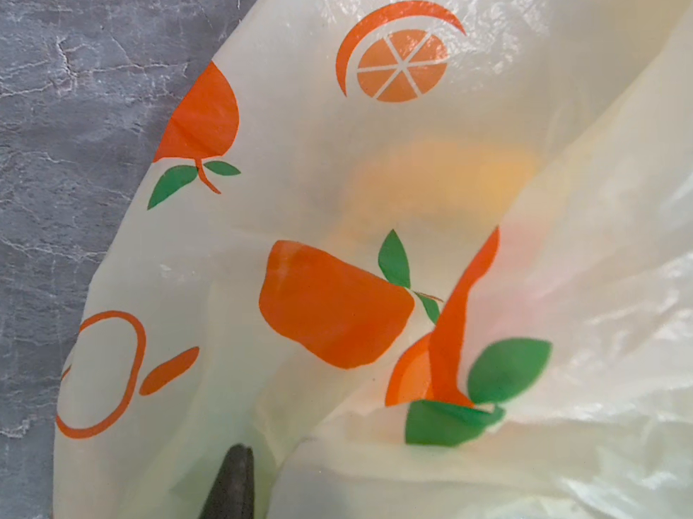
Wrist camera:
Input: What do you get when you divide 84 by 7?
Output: 12
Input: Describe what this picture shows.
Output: A translucent whitish plastic bag printed with orange fruit and green leaves lies on a grey, marble-patterned surface.
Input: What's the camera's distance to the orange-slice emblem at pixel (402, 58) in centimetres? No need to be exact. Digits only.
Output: 19
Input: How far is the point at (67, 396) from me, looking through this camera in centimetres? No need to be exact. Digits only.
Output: 14
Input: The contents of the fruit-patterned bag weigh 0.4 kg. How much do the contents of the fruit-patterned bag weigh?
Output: The contents of the bag weigh 0.4 kg.
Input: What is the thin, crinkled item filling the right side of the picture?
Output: A plastic bag
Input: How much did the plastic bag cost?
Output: Can't tell from the photo
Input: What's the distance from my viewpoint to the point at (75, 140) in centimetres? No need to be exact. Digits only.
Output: 16
